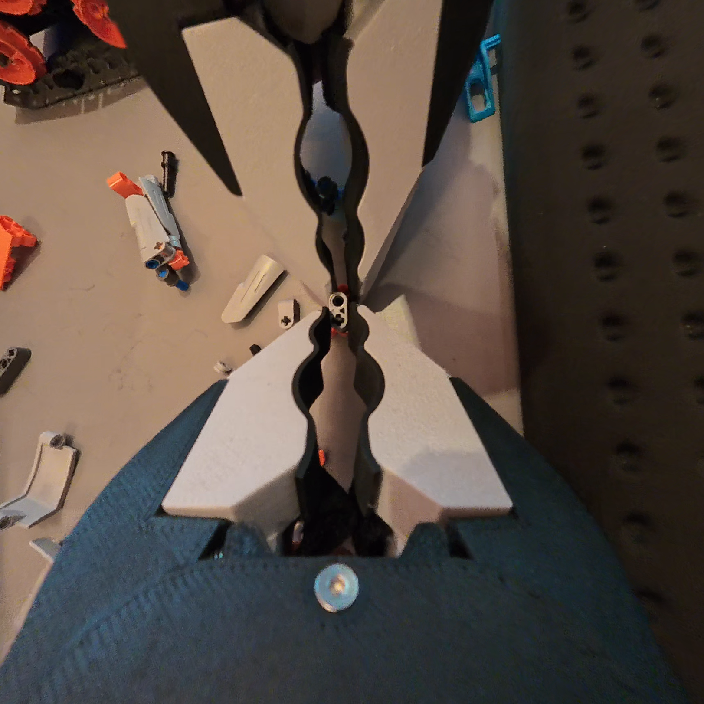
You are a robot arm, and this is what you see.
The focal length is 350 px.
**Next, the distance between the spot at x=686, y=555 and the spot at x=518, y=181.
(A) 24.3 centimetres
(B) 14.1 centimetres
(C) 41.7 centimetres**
(B)

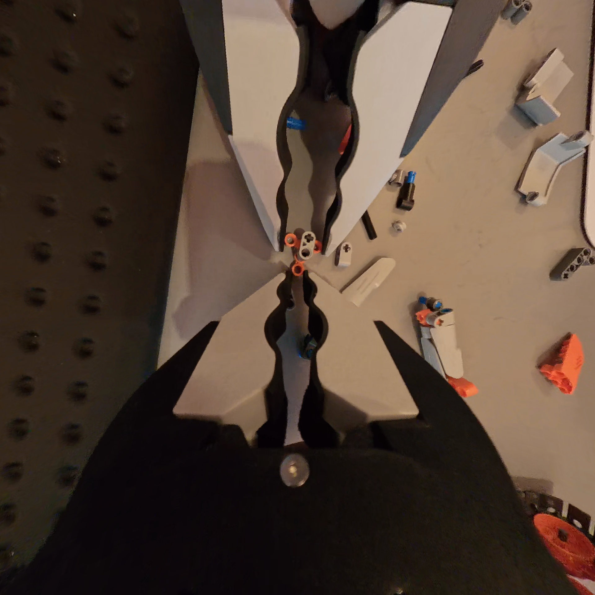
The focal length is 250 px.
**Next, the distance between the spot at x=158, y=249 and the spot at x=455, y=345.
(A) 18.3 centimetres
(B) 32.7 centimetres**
(A)

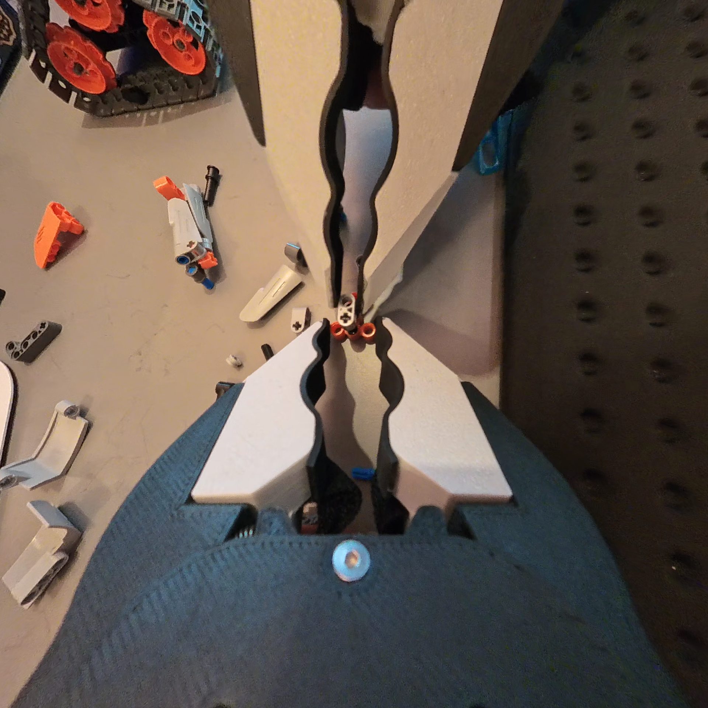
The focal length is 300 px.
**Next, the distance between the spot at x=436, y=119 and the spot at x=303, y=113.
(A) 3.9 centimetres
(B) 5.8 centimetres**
(A)

